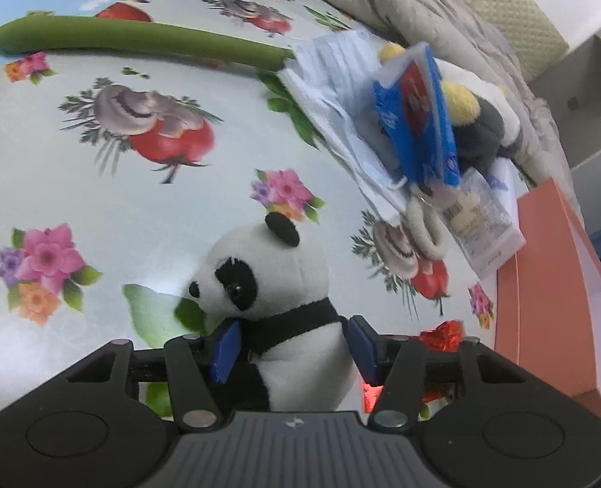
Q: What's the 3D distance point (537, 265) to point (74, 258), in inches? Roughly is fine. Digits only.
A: 18
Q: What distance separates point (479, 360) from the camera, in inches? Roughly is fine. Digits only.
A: 3
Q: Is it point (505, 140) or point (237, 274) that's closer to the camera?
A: point (237, 274)
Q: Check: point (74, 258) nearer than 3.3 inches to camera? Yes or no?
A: no
